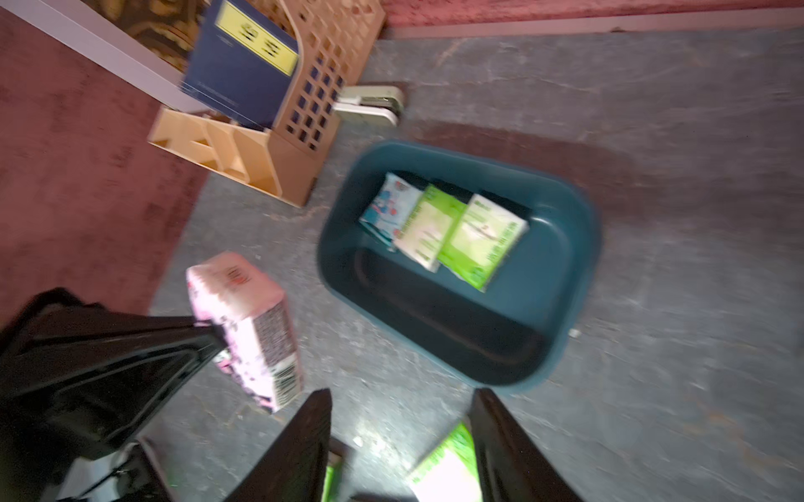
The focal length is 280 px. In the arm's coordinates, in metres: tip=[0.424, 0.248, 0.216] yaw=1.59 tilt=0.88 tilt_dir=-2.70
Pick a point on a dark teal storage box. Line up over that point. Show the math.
Dark teal storage box: at (495, 335)
Going straight down, the gripper lands at: (486, 370)
Error right in the image ≈ 0.006 m
Error up in the image ≈ 0.027 m
Image right, in the arm's axes = (cos(yaw), sin(yaw)) = (cos(1.59), sin(1.59)) = (-0.019, 1.000)
Image up, in the arm's axes = (-sin(yaw), cos(yaw)) = (-1.000, -0.019)
Move = error right × image right + error up × image up = 0.006 × (-0.019, 1.000) + 0.027 × (-1.000, -0.019) = (-0.027, 0.005) m
Target = tip + move = (0.424, 0.248) + (-0.027, 0.005) = (0.397, 0.253) m
Length of the move = √((-0.027)² + 0.005²) = 0.027 m
Lined up before moving (within 0.02 m)? 0.027 ≥ 0.02, so no
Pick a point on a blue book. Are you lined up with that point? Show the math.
Blue book: at (244, 56)
Going straight down, the gripper lands at: (486, 370)
Error right in the image ≈ -0.258 m
Error up in the image ≈ 0.351 m
Image right, in the arm's axes = (cos(yaw), sin(yaw)) = (cos(1.59), sin(1.59)) = (-0.019, 1.000)
Image up, in the arm's axes = (-sin(yaw), cos(yaw)) = (-1.000, -0.019)
Move = error right × image right + error up × image up = -0.258 × (-0.019, 1.000) + 0.351 × (-1.000, -0.019) = (-0.346, -0.265) m
Target = tip + move = (0.424, 0.248) + (-0.346, -0.265) = (0.078, -0.017) m
Length of the move = √((-0.346)² + (-0.265)²) = 0.436 m
Lined up (within 0.02 m)? 0.436 ≥ 0.02, so no
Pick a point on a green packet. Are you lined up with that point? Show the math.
Green packet: at (490, 229)
Going straight down, the gripper lands at: (486, 370)
Error right in the image ≈ 0.013 m
Error up in the image ≈ 0.115 m
Image right, in the arm's axes = (cos(yaw), sin(yaw)) = (cos(1.59), sin(1.59)) = (-0.019, 1.000)
Image up, in the arm's axes = (-sin(yaw), cos(yaw)) = (-1.000, -0.019)
Move = error right × image right + error up × image up = 0.013 × (-0.019, 1.000) + 0.115 × (-1.000, -0.019) = (-0.115, 0.011) m
Target = tip + move = (0.424, 0.248) + (-0.115, 0.011) = (0.309, 0.259) m
Length of the move = √((-0.115)² + 0.011²) = 0.116 m
Lined up (within 0.02 m)? 0.116 ≥ 0.02, so no
